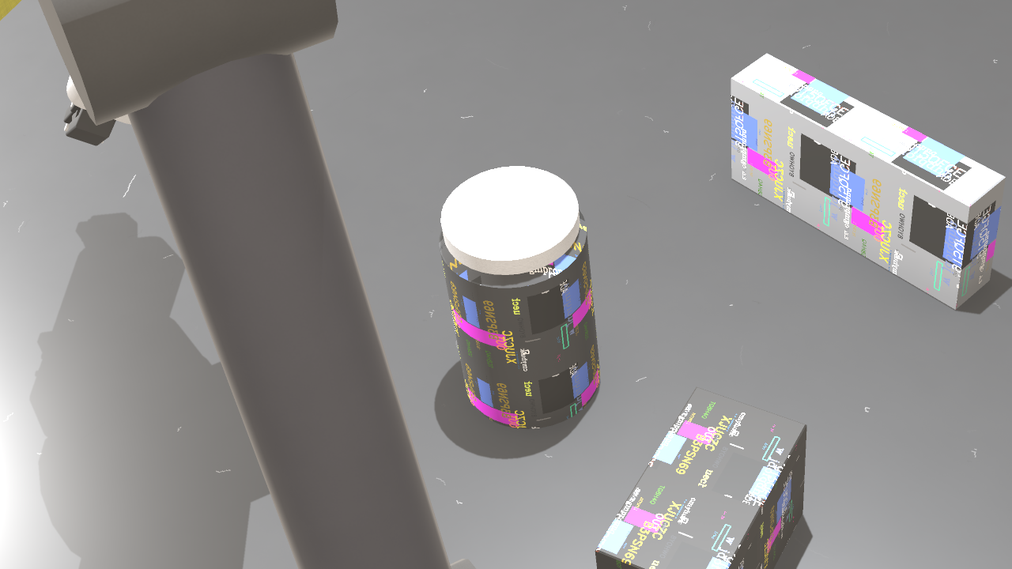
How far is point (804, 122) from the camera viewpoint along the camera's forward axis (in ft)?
3.35

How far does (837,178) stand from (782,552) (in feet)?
0.86

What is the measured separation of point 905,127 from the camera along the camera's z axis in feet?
3.28

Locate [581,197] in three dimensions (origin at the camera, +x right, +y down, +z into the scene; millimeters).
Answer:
(53, -61, 1121)

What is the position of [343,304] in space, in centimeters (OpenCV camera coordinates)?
(-6.1, 0.8, 59.3)

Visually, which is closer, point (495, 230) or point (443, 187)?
point (495, 230)

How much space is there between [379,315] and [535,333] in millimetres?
181

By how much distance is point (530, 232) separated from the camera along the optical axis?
2.899 feet

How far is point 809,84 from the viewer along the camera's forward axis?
1.04 m

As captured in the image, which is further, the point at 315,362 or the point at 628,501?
the point at 628,501

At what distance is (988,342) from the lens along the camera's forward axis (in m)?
0.99

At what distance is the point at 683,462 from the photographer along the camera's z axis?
0.84 metres

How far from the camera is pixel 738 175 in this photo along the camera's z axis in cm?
110.9

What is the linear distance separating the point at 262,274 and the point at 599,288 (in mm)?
509

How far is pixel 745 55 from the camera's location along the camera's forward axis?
1215 mm

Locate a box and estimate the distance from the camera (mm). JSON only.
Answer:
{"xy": [866, 179], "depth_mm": 1006}

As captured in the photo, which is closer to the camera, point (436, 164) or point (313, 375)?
point (313, 375)

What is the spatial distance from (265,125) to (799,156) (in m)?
0.57
